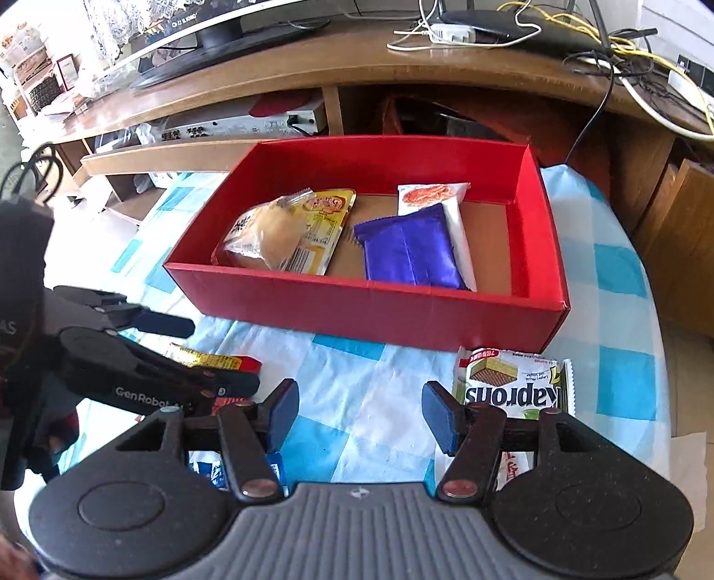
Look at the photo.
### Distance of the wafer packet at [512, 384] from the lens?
0.193 metres or so.

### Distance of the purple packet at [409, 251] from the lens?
0.256 metres or so.

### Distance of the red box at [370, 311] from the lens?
0.211 metres or so.

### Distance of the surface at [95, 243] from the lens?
0.920 metres or so.

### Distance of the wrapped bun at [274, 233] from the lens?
0.257 metres or so.

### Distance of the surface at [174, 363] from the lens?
0.158 metres or so.

